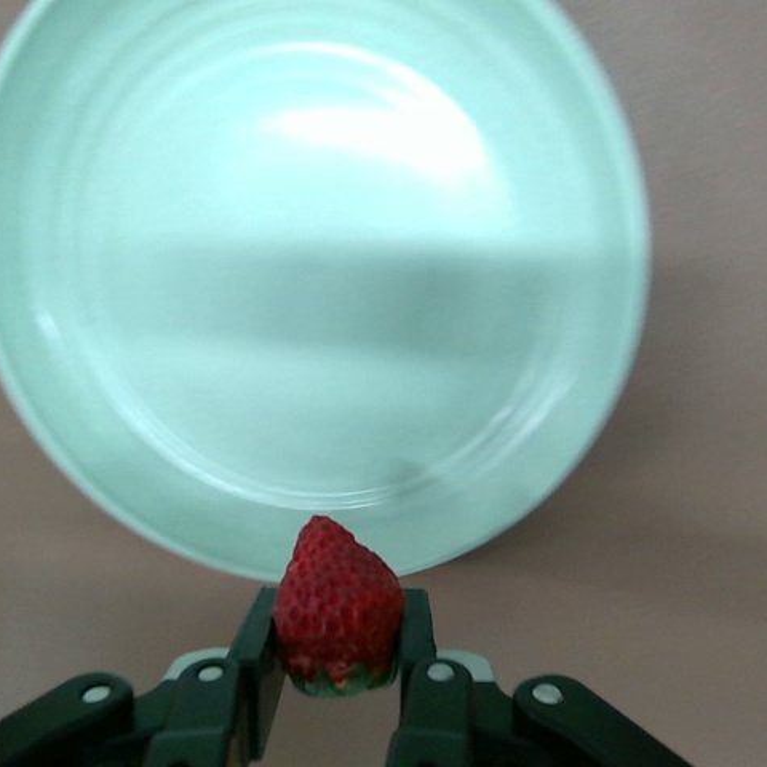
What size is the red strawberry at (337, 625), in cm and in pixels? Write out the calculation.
Physical size ≈ 3.6 cm
Opposite edges: (330, 694), (347, 530)
Apparent size = √((347 - 330)² + (694 - 530)²) = 165 px
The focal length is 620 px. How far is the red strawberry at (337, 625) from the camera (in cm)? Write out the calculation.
Distance = focal length × physical size / apparent size = 620 × 3.6 / 165 = 13.5 cm
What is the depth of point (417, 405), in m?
0.207
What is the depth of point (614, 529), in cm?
21.8
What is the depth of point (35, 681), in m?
0.269
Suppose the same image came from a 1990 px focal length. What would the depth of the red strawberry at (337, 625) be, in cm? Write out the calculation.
Distance = focal length × physical size / apparent size = 1990 × 3.6 / 165 = 43.4 cm
